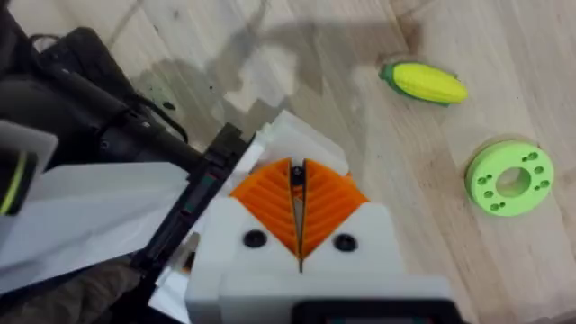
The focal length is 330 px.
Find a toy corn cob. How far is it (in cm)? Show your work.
Position in the image: (425, 81)
Opposite edges: (381, 68), (467, 96)
Size in pixels = √((467 - 381)² + (96 - 68)²) = 90 px
True size ≈ 9.3 cm
Distance from the camera = focal length · true size / size in pixels = 330 · 9.3 / 90 = 34.1 cm
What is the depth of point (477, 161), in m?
0.373
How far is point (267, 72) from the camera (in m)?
0.361
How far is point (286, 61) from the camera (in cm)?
35.7
